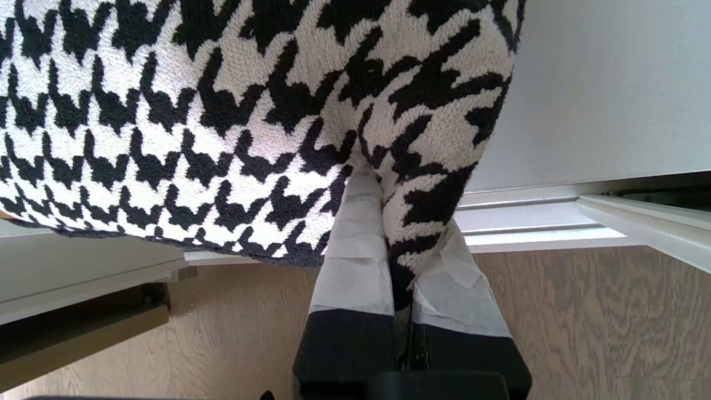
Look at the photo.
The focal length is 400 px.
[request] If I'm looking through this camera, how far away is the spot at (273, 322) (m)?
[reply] Approx. 0.822 metres.
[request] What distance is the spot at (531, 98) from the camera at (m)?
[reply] Approx. 0.154 metres.
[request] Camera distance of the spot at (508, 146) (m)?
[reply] Approx. 0.160 metres.
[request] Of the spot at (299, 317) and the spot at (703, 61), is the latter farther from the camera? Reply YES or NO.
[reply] NO.
